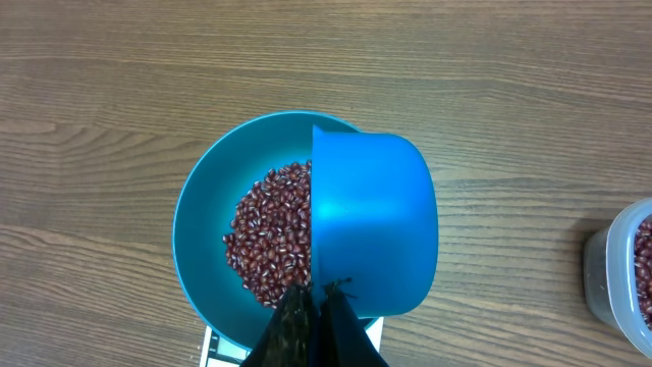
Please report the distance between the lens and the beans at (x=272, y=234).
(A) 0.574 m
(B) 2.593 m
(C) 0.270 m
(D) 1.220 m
(C) 0.270 m
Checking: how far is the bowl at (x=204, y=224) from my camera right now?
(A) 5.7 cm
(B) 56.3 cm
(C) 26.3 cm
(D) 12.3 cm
(C) 26.3 cm
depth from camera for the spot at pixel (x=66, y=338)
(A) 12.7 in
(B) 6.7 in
(A) 12.7 in
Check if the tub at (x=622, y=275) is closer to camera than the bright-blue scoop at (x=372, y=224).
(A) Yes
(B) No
(B) No
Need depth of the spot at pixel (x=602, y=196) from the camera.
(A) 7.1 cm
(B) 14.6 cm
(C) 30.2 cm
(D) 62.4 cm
(C) 30.2 cm
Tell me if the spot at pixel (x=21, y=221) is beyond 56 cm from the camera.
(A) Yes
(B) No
(B) No
